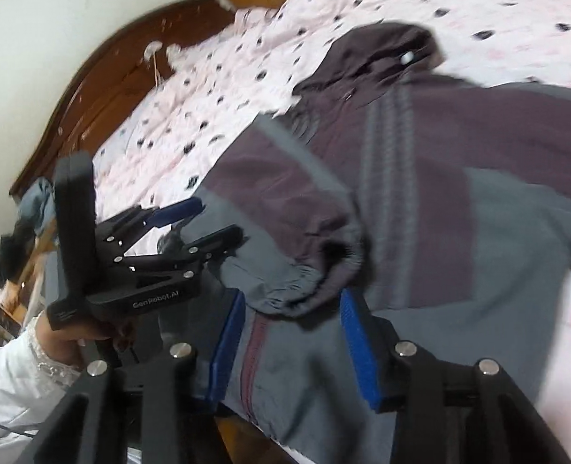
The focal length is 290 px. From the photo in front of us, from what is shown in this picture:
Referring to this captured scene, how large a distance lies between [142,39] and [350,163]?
1762mm

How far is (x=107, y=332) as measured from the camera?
0.574 ft

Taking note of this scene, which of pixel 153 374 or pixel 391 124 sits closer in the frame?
pixel 153 374

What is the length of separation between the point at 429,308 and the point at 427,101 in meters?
0.181

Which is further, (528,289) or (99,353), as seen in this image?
(99,353)

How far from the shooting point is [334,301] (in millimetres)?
182

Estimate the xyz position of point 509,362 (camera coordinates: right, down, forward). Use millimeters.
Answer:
(106, 64, 98)

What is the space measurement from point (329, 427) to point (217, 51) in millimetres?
1317

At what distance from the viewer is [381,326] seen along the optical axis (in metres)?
0.096

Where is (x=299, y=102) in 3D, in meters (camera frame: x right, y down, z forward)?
(0.016, -0.163, 0.343)

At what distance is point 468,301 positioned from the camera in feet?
0.433

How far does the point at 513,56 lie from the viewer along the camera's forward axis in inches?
8.08

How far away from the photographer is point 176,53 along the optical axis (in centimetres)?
138.4

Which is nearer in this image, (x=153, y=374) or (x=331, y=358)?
(x=153, y=374)

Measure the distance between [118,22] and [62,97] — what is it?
0.567 metres

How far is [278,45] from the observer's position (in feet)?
2.681

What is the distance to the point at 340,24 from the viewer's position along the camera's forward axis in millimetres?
617
